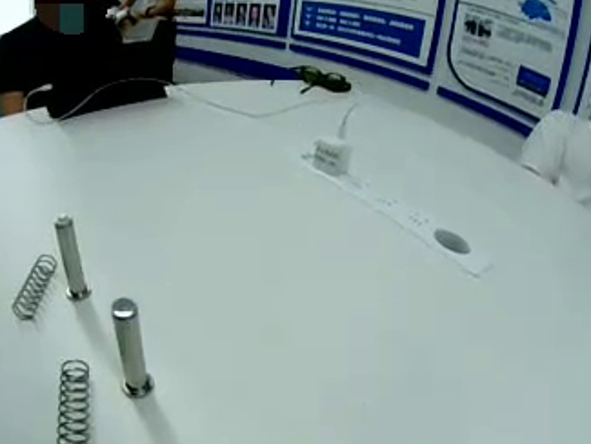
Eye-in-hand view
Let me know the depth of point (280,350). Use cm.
21.1
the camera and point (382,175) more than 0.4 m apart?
yes
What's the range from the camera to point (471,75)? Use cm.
185.2
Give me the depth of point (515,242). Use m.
0.407
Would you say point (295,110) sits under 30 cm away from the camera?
no
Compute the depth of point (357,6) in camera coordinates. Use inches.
88.0
